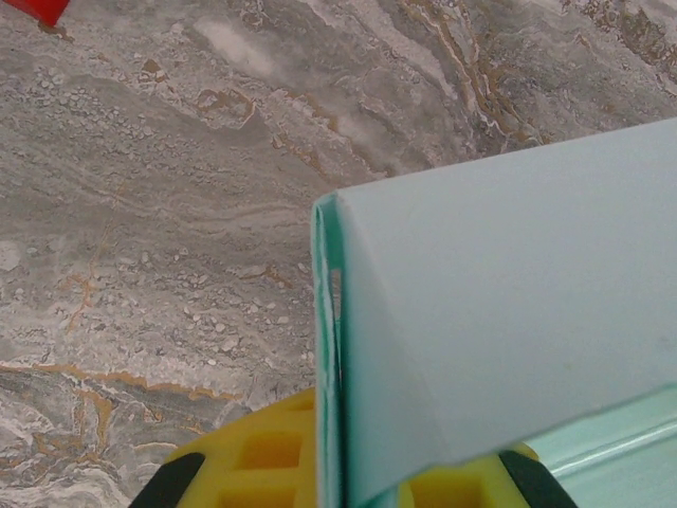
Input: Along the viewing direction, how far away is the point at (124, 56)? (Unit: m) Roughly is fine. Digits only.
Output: 0.15
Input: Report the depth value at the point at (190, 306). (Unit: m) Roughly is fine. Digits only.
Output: 0.16
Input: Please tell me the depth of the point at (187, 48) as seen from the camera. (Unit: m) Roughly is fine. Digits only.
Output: 0.16
